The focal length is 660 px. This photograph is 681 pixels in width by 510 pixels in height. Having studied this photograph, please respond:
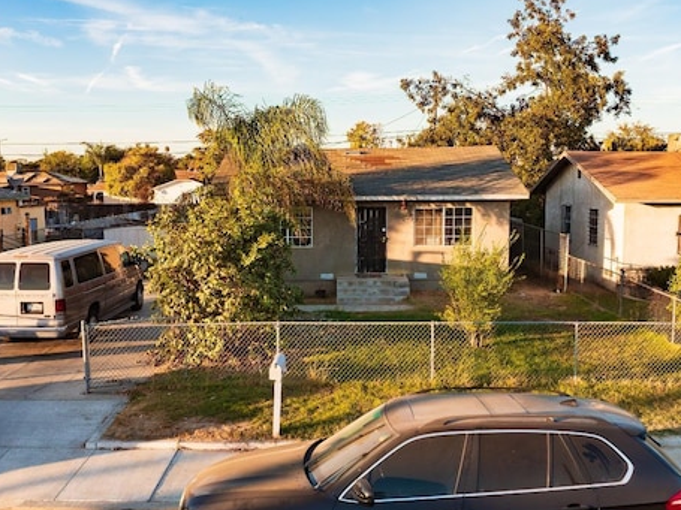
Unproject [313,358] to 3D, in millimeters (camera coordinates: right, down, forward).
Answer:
(-442, 1694, 10870)

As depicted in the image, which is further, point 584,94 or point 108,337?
point 584,94

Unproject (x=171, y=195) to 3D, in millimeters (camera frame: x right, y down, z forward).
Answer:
(-11791, -4184, 46019)

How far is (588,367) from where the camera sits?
34.5ft

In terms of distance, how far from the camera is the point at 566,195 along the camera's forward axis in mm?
22479

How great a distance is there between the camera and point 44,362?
1154cm

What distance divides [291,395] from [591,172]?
13.7 metres

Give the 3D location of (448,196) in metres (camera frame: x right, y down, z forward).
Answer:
(2.86, -1.55, 17.47)

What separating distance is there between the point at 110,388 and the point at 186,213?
3.34 meters

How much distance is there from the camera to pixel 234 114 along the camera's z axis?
15917 mm

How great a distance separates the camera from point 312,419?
8.69 metres

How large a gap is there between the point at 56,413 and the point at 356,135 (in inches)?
1755

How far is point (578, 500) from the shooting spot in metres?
4.62

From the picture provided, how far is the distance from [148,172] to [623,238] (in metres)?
44.8

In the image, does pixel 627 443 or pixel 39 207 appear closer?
pixel 627 443

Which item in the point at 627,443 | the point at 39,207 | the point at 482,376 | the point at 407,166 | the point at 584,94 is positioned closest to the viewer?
the point at 627,443

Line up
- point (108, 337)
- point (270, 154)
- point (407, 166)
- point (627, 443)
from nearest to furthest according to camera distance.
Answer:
point (627, 443) → point (108, 337) → point (270, 154) → point (407, 166)

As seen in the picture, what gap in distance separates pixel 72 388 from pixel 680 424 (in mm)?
8597

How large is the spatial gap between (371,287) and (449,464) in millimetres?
11964

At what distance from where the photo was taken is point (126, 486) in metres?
7.03

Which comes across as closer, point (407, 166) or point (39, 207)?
point (407, 166)

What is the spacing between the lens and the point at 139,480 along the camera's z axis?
7.17 m

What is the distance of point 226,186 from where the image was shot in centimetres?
1671
